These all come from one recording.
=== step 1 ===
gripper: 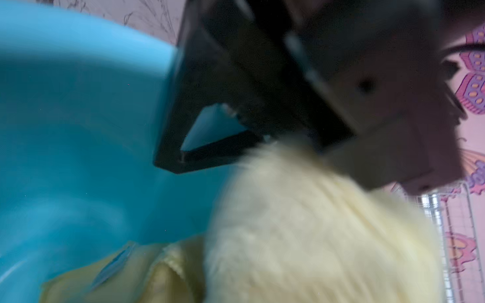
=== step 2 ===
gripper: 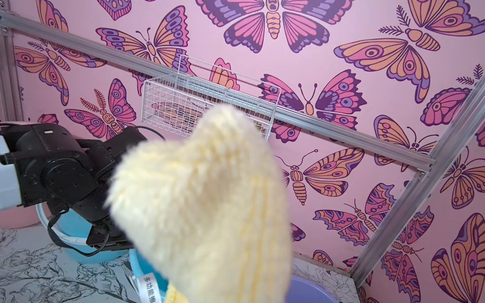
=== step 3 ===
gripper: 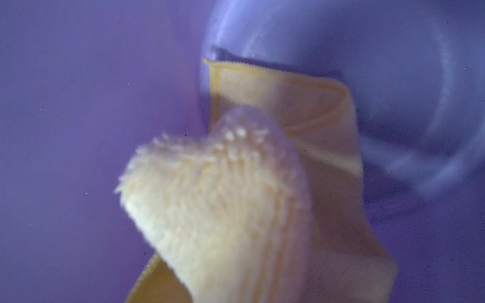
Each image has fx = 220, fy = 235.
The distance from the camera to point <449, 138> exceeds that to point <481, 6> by 2.5 centimeters.
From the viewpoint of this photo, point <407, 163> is 14.3 centimeters away.
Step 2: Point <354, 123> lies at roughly 57.1 centimeters from the camera.
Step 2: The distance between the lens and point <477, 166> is 46.8 centimeters.
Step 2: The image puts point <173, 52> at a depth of 57.9 centimeters.
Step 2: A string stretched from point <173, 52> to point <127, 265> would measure 50.8 centimeters.
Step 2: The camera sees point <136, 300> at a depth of 48.5 centimeters.
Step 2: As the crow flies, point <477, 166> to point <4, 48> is 120.7 centimeters.
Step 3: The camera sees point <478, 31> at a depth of 11.2 centimeters.
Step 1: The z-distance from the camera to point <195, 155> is 9.0 centimeters.
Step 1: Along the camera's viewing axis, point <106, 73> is 6.5 centimeters out.
